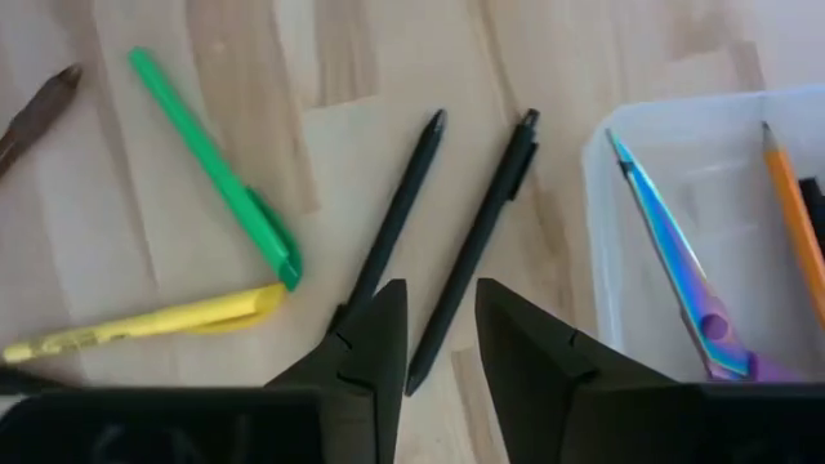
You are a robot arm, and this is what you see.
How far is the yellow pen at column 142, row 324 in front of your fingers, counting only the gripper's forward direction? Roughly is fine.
7 cm.

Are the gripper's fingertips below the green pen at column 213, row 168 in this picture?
Yes.

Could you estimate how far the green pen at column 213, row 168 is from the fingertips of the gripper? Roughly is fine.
14 cm.

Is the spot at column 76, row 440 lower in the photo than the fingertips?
Yes.

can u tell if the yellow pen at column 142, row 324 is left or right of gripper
Left.

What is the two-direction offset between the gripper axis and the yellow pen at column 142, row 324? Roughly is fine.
Left: 14 cm / down: 5 cm.

